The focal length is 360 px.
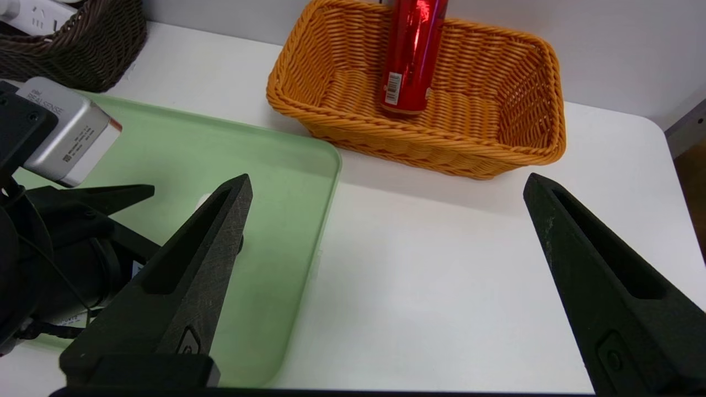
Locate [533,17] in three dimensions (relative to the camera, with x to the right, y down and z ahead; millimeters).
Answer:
(206, -214, 413)

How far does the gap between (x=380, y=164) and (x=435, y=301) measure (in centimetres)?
16.7

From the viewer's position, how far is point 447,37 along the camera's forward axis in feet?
1.43

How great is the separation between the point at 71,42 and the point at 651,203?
66.0 centimetres

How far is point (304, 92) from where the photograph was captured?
1.369 feet

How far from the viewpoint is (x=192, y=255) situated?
3.40 inches

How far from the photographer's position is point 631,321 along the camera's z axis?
0.07 metres

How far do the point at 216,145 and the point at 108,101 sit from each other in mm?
152

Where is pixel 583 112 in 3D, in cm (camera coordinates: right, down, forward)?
(31.4, -12.2, 49.1)

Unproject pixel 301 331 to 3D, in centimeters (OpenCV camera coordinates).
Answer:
(-4.9, 11.7, 31.9)

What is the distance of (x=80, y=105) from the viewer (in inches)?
6.63

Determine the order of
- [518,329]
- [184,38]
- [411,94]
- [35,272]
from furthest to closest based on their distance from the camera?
[184,38], [411,94], [518,329], [35,272]

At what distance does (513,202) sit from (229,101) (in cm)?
36.9

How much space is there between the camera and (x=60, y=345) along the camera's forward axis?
300 millimetres

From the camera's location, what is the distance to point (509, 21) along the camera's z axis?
423 mm

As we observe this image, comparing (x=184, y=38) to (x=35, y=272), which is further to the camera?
(x=184, y=38)

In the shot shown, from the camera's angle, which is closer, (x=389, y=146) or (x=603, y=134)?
(x=389, y=146)

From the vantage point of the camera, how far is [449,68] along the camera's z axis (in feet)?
1.50

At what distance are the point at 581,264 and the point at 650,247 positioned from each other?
16.06 inches

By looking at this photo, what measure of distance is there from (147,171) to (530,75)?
45.2cm

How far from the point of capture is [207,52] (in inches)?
19.90

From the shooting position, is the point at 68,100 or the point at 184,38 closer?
the point at 68,100

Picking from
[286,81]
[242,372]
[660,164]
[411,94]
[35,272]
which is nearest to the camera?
[35,272]
